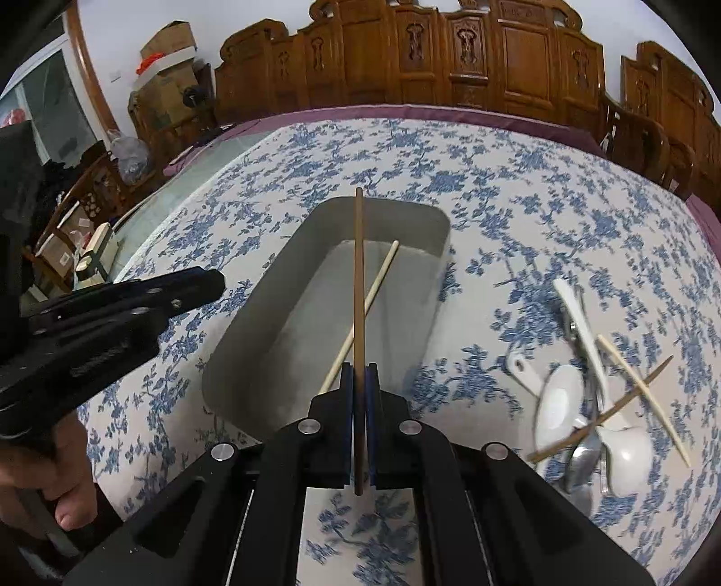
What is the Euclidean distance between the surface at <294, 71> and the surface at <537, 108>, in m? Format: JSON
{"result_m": 1.165}

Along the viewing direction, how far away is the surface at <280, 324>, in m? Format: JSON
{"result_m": 0.230}

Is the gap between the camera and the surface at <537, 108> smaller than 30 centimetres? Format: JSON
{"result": false}

